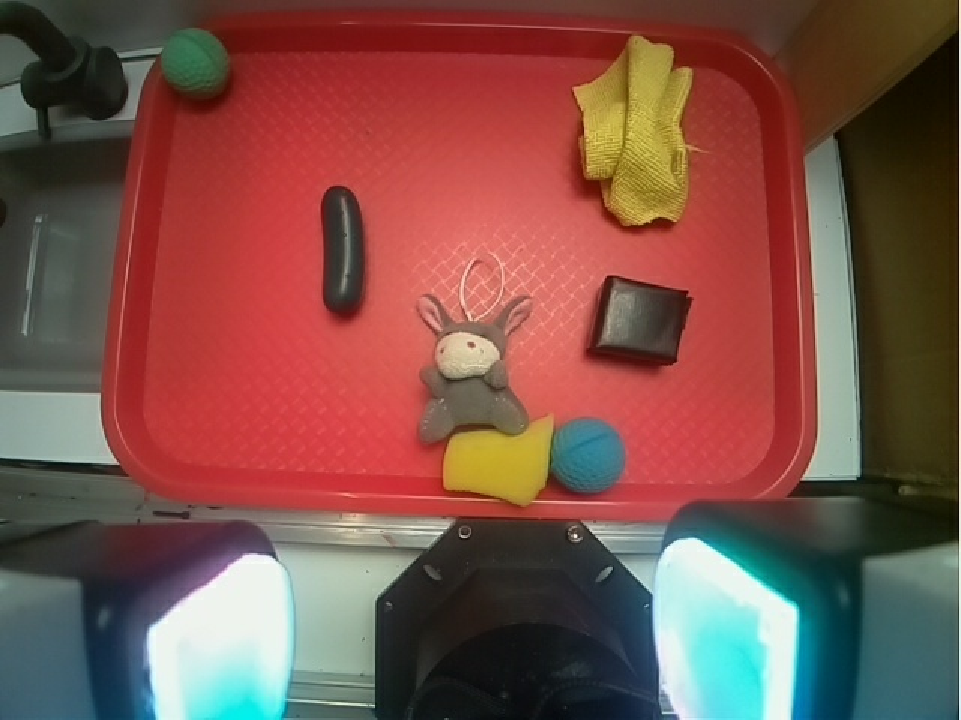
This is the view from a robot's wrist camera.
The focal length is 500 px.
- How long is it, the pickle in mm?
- 76mm.
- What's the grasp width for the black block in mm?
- About 51mm.
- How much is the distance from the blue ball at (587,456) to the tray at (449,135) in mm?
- Around 213mm, point to point.
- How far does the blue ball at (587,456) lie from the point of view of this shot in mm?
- 263mm or so.
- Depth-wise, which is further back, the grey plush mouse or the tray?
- I think the tray.
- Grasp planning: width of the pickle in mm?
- Maybe 23mm.
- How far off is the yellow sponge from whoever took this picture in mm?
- It's roughly 269mm from the lens.
